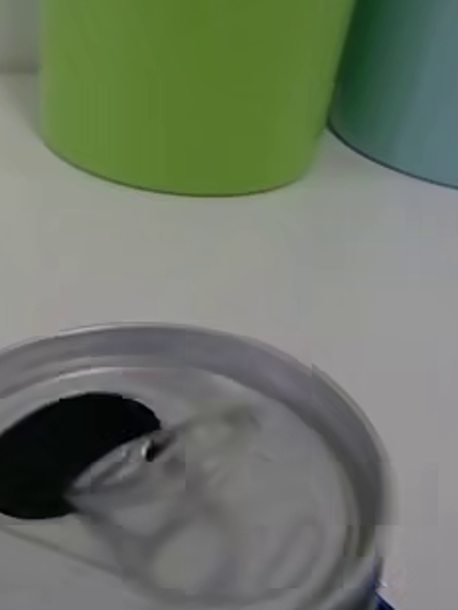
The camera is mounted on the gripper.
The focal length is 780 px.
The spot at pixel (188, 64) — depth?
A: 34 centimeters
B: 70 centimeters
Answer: A
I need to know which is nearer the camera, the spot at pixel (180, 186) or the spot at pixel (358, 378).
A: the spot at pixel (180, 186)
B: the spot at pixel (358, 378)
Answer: B
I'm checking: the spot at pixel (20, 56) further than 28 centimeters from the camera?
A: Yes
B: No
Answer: A
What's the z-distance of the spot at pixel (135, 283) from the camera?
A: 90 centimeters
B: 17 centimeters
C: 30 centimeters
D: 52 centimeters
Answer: C
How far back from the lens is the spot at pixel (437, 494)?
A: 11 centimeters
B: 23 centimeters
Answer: B
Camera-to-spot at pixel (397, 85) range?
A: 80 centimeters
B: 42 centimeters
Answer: B
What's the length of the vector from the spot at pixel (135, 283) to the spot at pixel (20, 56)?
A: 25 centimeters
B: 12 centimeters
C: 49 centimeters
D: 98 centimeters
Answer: A
